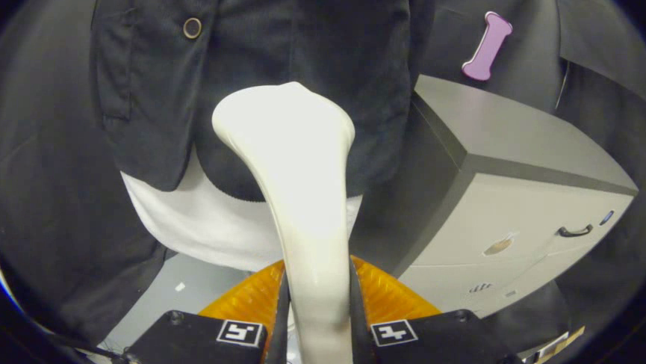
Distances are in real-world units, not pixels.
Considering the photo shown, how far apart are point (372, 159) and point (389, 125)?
37mm

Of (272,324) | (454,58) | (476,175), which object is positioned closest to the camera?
(272,324)

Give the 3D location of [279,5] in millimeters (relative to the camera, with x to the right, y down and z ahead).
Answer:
(-34, -154, 134)

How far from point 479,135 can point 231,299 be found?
200 mm

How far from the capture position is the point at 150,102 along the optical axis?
179mm

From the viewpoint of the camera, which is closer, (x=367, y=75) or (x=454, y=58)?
(x=367, y=75)

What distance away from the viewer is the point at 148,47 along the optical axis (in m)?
0.144

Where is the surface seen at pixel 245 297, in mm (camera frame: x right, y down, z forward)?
(-35, 61, 95)

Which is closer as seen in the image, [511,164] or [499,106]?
[511,164]

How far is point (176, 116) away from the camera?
18.6 centimetres

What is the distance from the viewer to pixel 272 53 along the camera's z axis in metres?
0.158

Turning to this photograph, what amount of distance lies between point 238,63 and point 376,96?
117 mm

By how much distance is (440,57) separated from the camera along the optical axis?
1.736ft

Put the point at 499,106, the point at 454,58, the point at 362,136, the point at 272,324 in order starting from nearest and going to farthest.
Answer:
the point at 272,324 < the point at 362,136 < the point at 499,106 < the point at 454,58

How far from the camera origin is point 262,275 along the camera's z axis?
11.7 centimetres

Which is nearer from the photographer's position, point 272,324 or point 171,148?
point 272,324

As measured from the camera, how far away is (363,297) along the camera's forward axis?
3.76 inches

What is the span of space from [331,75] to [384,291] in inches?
6.54

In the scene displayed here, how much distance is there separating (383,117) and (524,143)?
0.140m

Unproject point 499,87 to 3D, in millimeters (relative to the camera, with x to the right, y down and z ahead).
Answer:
(598, -347, 579)

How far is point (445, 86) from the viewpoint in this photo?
28.9 centimetres

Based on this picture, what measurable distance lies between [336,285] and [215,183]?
170mm

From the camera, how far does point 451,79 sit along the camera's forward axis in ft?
1.908
